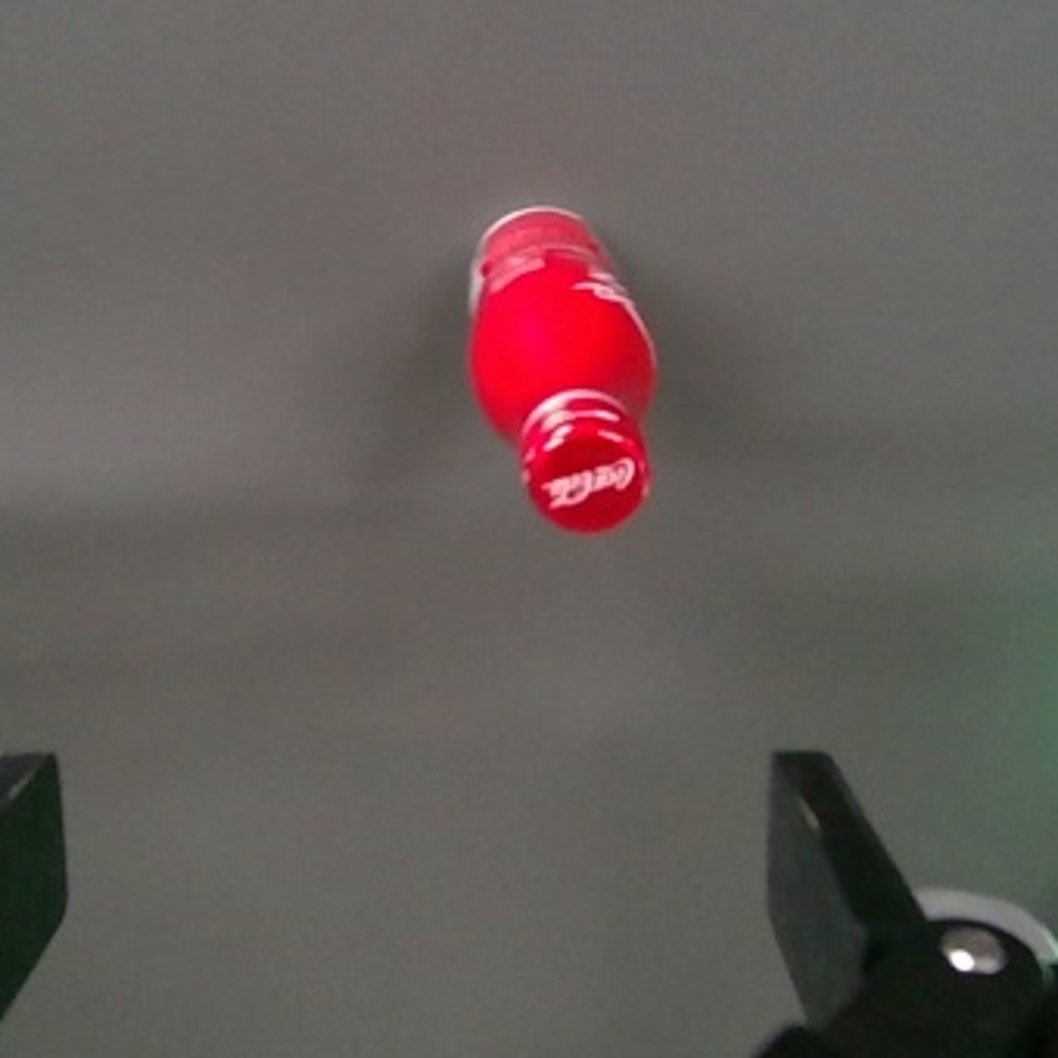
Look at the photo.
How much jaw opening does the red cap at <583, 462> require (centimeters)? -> 2.7 centimeters
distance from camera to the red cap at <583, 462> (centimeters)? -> 26.2 centimeters
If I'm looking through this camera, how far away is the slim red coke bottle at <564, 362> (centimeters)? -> 29.8 centimeters
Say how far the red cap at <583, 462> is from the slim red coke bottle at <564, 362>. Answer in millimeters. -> 42 millimeters
